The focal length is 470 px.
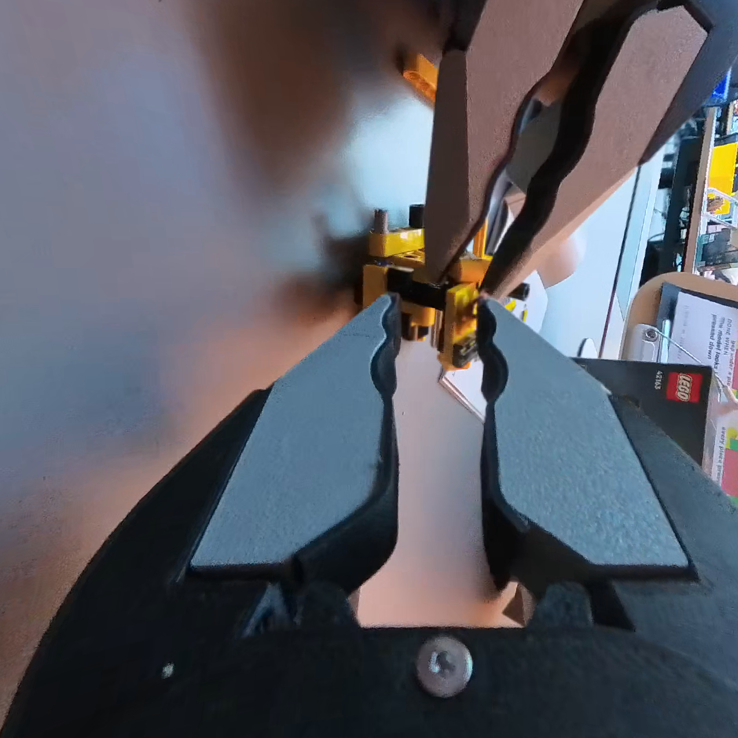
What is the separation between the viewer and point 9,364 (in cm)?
10.6

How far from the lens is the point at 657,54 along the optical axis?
0.383ft

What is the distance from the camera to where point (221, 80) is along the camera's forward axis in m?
0.128

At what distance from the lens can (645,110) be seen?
12.2cm

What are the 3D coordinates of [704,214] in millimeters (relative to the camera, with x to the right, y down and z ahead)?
(1597, -730, 1919)

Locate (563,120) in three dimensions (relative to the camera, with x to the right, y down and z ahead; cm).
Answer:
(6.3, -7.8, 13.4)

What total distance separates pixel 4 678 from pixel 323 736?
0.327 feet

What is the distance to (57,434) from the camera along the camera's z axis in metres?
0.114

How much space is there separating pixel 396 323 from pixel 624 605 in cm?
8.3

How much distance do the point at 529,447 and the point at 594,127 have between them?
0.334ft

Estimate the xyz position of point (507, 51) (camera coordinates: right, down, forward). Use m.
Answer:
(0.038, -0.083, 0.113)

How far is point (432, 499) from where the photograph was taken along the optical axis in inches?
9.69

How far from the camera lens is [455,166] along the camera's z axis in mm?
126

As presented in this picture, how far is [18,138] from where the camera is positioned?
0.100 metres

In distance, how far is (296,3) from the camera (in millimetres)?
140

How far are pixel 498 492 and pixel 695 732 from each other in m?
0.036

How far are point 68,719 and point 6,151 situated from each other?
0.096 metres

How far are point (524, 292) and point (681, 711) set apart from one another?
149mm
